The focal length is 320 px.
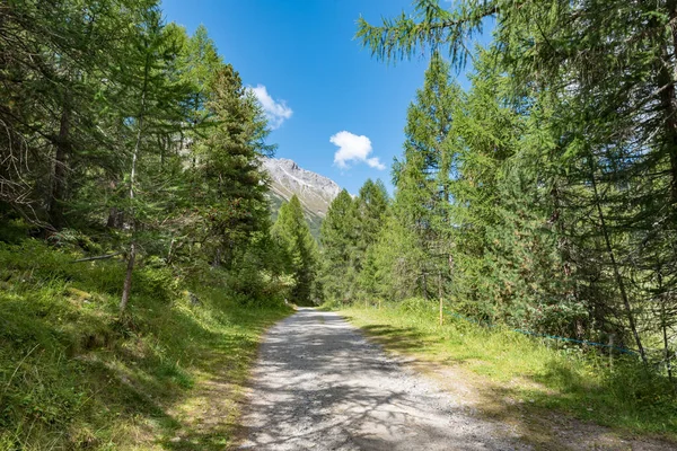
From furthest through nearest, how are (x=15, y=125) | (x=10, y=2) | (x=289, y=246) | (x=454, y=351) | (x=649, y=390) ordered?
(x=289, y=246)
(x=454, y=351)
(x=15, y=125)
(x=649, y=390)
(x=10, y=2)

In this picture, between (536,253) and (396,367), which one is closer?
(396,367)

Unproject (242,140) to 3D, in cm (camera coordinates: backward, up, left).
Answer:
(-1812, 478, 541)

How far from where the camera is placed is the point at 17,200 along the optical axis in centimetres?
431

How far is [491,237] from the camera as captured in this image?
10336mm

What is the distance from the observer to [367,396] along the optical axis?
216 inches

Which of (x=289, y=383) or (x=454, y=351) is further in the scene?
(x=454, y=351)

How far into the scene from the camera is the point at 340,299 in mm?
42031

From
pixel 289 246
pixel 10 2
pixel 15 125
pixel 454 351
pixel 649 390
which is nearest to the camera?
pixel 10 2

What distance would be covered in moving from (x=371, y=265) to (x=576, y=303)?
80.1 feet

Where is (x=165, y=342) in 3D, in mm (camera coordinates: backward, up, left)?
(-6859, -2480, 3678)

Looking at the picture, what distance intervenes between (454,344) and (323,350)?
3.86 metres

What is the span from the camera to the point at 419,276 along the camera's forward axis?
19.3 metres

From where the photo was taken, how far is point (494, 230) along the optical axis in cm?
1020

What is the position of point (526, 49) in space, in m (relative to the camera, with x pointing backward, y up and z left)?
(-5.77, 3.15, -3.35)

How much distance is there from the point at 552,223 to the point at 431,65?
6319 millimetres

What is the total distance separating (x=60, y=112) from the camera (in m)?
6.24

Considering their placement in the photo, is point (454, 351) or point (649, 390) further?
point (454, 351)

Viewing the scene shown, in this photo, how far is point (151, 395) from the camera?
16.0 feet

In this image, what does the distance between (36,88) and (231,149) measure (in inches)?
497

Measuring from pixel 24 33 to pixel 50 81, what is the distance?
219cm

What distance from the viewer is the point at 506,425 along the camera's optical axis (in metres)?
4.48

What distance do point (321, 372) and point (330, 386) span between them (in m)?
0.99
